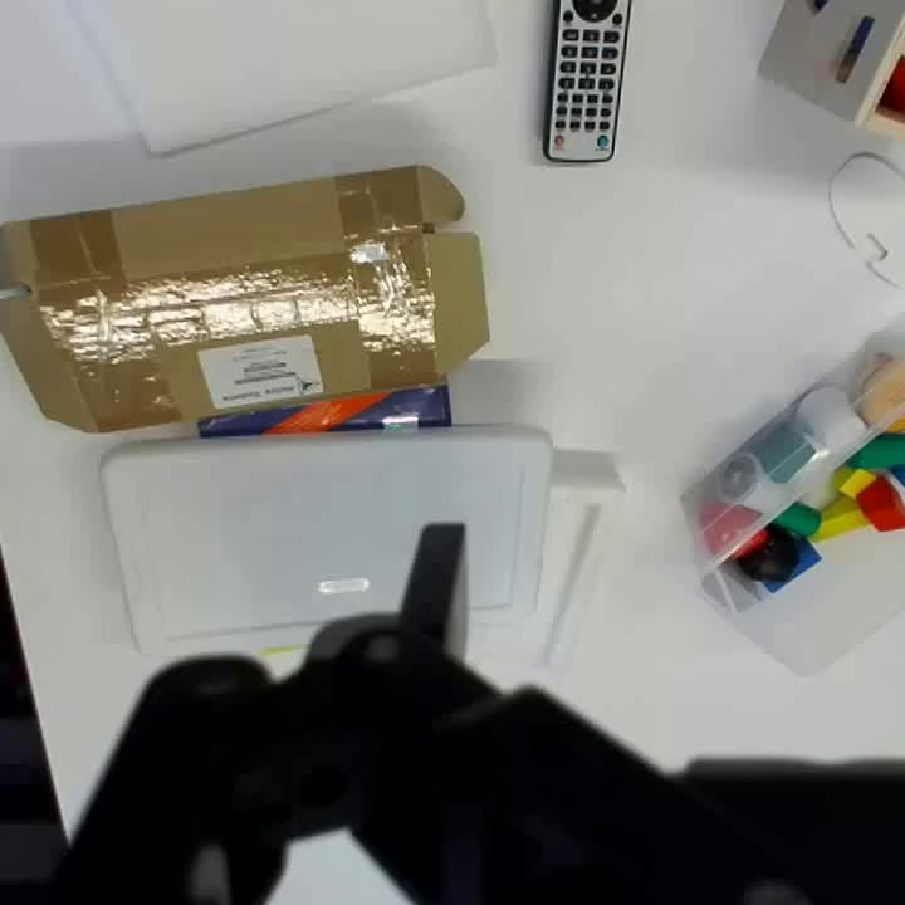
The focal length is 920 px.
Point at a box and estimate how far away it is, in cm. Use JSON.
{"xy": [273, 297], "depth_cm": 61.6}
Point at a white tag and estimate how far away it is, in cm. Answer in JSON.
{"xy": [262, 372], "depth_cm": 65.2}
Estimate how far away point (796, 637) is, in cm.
97.7
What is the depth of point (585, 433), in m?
0.805
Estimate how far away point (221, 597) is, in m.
0.751
